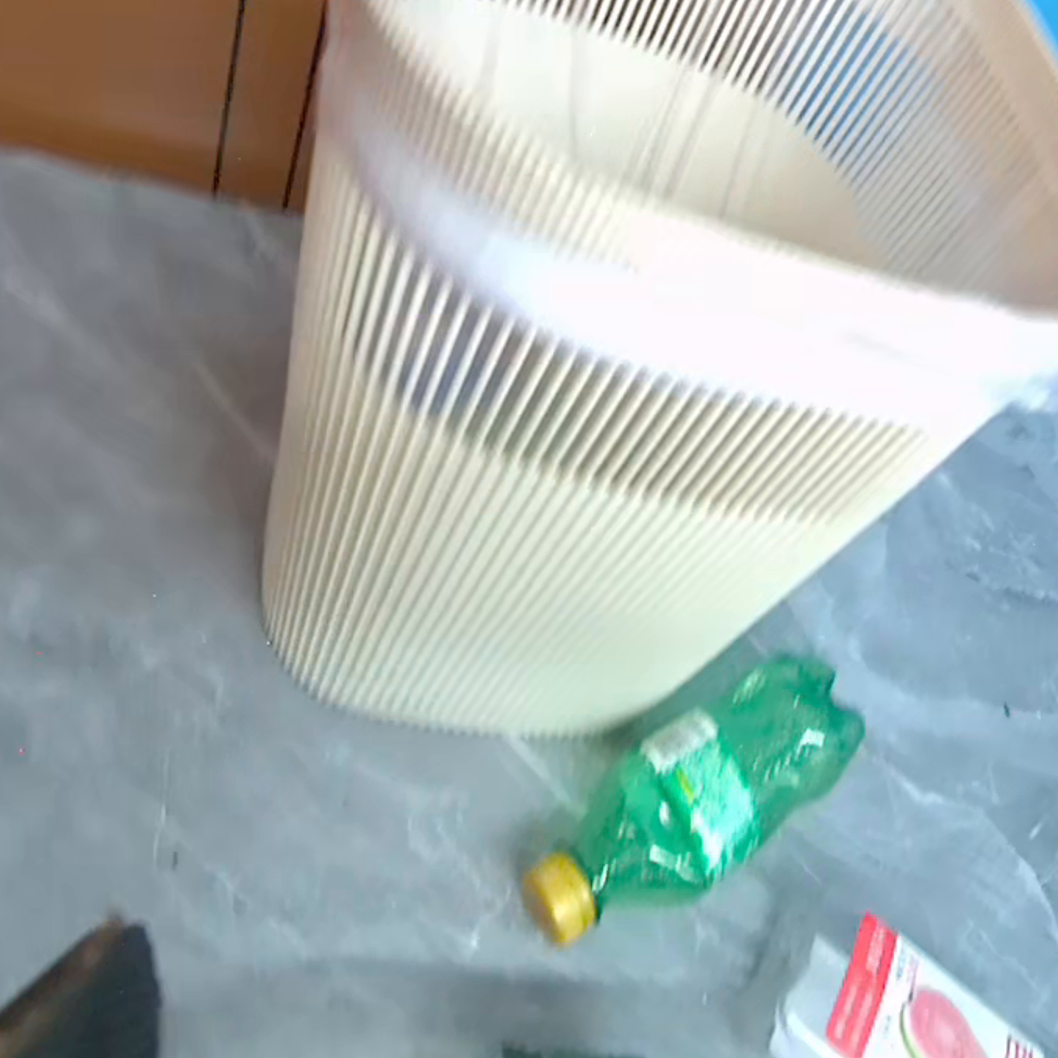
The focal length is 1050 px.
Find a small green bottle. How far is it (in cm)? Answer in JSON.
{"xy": [697, 796], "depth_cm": 42.7}
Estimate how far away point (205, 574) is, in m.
0.454
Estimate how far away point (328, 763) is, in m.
0.429
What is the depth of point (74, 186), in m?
0.544
